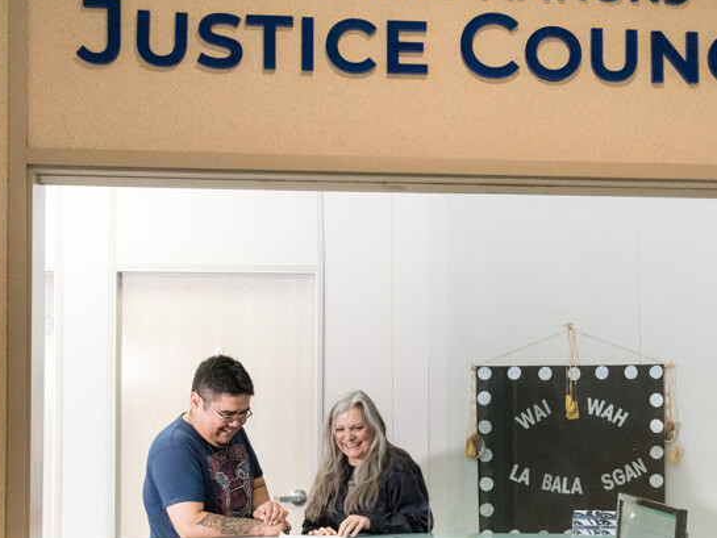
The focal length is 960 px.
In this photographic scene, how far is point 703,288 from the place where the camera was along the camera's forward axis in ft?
7.38

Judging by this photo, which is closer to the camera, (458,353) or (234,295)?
(458,353)

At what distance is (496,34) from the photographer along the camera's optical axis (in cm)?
215

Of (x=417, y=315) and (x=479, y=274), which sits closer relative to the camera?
(x=479, y=274)

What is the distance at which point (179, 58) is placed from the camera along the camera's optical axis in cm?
212

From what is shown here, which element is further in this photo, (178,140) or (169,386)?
(169,386)

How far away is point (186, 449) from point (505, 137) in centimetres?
225

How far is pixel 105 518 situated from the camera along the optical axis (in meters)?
4.72

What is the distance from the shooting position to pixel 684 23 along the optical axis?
2.16m

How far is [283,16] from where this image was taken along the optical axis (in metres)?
2.13

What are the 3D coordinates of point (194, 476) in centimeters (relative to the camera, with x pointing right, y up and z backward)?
(-65, -83, -383)

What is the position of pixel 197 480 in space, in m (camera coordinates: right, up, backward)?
(-0.64, -0.85, -3.84)

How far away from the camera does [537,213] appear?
2.24 m

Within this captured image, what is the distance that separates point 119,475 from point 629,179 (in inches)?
135

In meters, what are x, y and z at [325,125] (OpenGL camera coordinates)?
(-0.07, 0.31, -2.12)

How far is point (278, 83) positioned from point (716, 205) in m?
1.07

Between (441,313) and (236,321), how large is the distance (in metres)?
2.77

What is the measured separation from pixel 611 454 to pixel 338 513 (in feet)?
6.76

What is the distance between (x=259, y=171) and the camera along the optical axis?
211cm

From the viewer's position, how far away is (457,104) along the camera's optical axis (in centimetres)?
214

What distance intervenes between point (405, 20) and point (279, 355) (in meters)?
2.94
